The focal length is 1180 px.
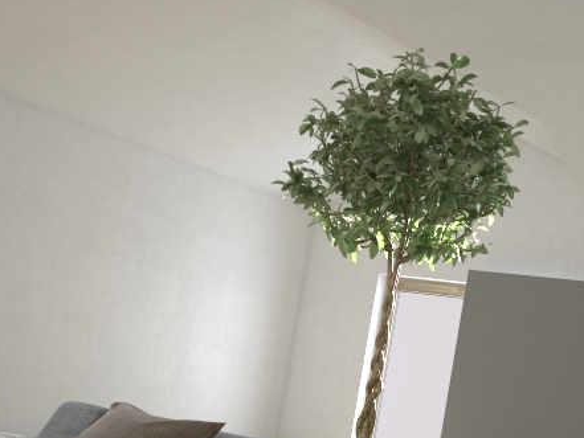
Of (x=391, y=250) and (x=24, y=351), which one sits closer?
(x=391, y=250)

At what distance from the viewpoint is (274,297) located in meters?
12.8

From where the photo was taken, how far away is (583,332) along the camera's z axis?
34.8 feet

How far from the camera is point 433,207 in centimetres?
373

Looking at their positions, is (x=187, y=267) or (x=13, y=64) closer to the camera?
(x=13, y=64)

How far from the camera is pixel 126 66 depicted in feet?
32.8

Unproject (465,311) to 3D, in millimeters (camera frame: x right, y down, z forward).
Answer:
(1671, 887, 11439)

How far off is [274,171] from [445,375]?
106 inches

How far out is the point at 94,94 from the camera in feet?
34.0

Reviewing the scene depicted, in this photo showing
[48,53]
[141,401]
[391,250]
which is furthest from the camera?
[141,401]

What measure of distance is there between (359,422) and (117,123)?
291 inches

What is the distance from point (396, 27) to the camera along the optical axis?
24.1 feet

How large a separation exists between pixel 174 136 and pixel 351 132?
7501 millimetres

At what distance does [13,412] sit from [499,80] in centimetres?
532

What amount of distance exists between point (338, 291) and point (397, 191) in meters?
9.25

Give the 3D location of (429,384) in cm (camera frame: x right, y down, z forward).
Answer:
(140, 170, 1213)

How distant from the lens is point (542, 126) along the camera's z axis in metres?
7.89

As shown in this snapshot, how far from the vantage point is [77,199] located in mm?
10810

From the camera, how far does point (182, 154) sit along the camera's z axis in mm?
11607

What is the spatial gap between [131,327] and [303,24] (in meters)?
3.44

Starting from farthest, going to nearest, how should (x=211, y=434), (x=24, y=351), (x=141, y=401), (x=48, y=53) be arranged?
(x=141, y=401) → (x=24, y=351) → (x=48, y=53) → (x=211, y=434)

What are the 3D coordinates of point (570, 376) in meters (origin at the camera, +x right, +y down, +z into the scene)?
(2.53, 1.43, 10.58)
